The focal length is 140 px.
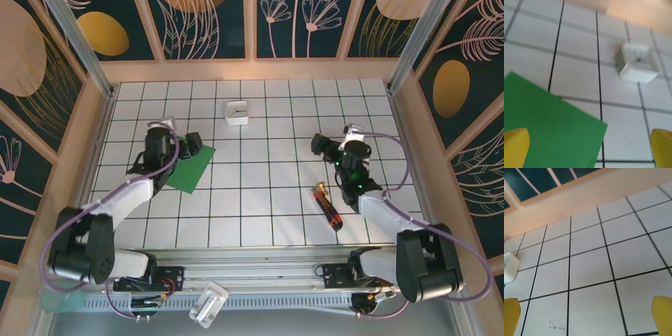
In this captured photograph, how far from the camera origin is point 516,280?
0.38 meters

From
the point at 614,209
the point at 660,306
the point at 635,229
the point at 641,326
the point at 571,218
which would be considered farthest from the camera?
the point at 571,218

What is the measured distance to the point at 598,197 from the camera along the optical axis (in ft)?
1.53

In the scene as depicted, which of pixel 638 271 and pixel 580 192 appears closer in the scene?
pixel 638 271

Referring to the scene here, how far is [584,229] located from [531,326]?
28.9 cm

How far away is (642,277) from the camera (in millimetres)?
264

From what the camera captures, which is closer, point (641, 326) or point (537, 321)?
point (641, 326)

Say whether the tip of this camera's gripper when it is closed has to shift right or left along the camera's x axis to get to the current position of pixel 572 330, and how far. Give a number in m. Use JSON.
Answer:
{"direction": "left", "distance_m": 0.025}

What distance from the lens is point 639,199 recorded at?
43.4cm

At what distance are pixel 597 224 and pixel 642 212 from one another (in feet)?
0.42

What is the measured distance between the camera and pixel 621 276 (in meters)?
0.28

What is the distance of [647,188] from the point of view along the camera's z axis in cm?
45.3

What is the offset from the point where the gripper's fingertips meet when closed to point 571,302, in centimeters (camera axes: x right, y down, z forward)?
(-3.2, 6.7, 18.3)

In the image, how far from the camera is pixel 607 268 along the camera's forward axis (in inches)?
11.92

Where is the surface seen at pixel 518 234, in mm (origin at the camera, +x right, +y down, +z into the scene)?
(-284, -70, 547)

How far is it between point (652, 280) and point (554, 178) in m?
0.39

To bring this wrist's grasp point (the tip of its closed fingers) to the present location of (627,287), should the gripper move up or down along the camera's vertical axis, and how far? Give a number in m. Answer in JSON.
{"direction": "down", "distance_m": 0.032}

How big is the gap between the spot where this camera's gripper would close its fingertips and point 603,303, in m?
0.18

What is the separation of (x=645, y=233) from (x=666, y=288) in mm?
144

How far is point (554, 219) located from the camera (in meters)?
0.51

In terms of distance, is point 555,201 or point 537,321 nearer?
point 537,321

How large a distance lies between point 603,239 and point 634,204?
159 millimetres

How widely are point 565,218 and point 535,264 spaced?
206 mm

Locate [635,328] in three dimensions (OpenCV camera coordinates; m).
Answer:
(0.073, 0.117, 0.213)

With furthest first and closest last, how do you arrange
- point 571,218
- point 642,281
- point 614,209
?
point 571,218
point 614,209
point 642,281

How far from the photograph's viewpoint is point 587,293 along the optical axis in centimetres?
27.9

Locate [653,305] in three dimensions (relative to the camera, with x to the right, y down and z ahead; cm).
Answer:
(4.3, 3.6, 9.3)
